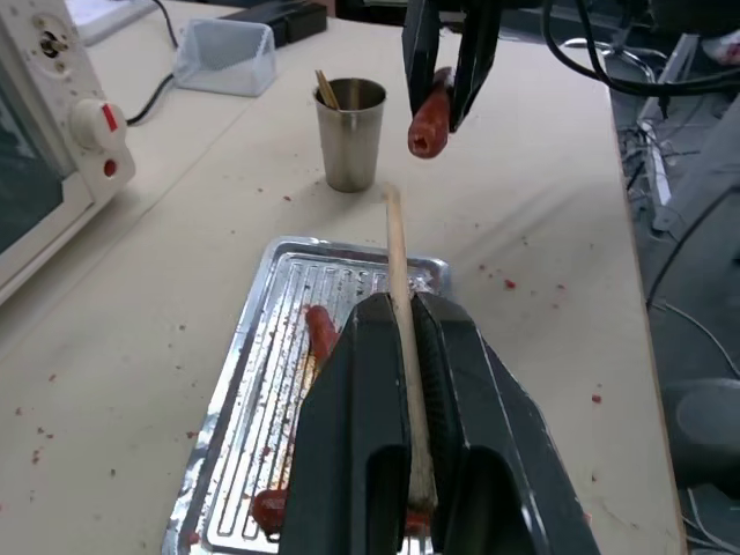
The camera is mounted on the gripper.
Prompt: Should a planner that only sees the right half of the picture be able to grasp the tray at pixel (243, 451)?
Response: no

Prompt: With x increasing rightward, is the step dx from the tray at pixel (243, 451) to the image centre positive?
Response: yes

